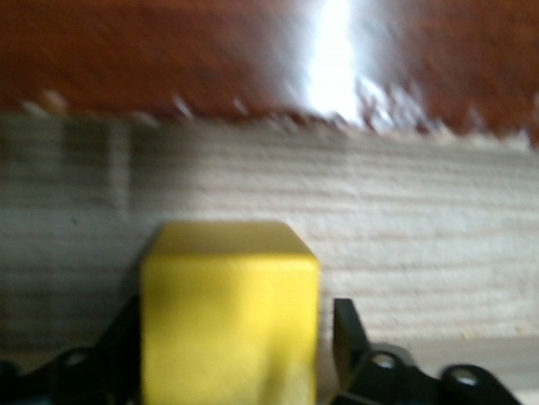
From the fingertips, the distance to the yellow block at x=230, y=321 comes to 4.7 centimeters.
